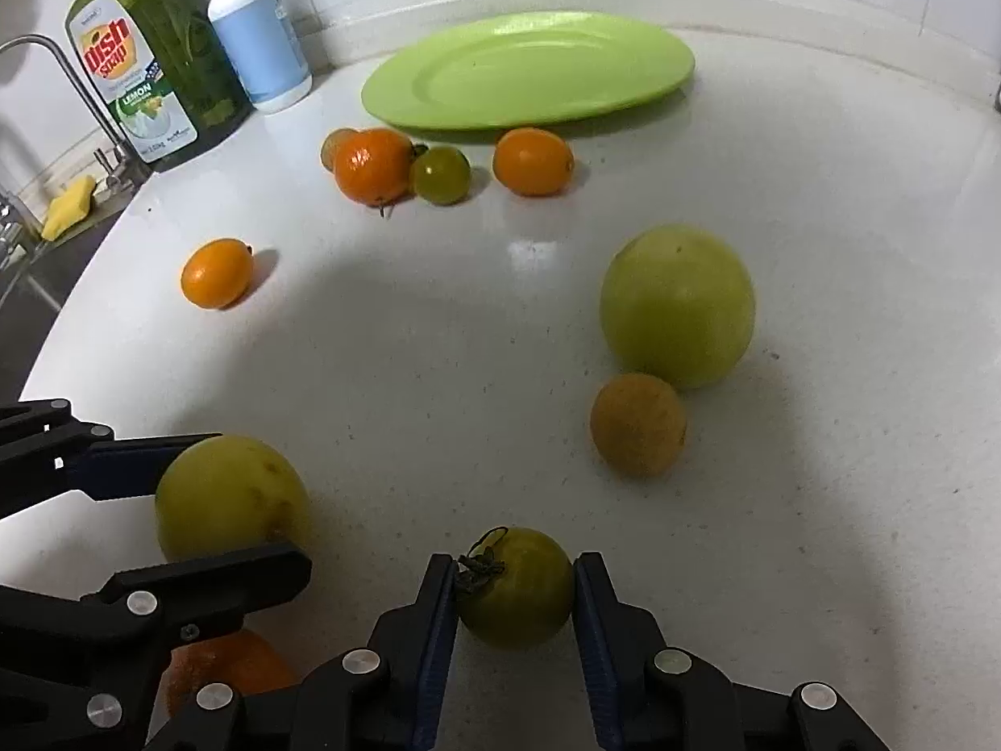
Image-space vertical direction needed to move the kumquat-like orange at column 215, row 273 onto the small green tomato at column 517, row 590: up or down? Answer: down
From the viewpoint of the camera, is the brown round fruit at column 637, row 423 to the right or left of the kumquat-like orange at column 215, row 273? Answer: right
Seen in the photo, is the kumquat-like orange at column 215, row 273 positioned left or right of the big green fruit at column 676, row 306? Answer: left
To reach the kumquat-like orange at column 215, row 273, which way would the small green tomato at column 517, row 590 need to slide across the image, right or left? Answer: left
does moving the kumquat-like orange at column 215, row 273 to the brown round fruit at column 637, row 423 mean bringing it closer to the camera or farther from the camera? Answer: closer
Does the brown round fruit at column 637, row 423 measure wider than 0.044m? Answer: no
